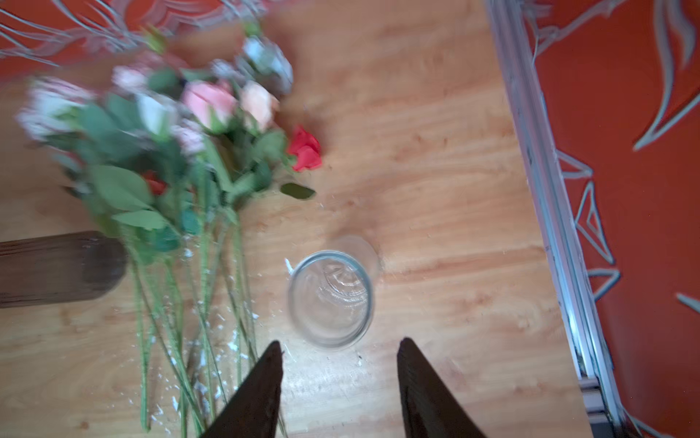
In cm, what are the coordinates of the red rose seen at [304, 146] in a camera-aligned frame (x right, y down, z forward) whose origin is the gripper's fingertip point? (-5.1, -13.5, 24.7)
How far is the pink bloom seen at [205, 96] from the fingertips along the camera's axes (x right, y down, z forward)? Express x, y, z in cm as the signed offset from the fingertips to it. (-17.3, -18.8, 21.8)
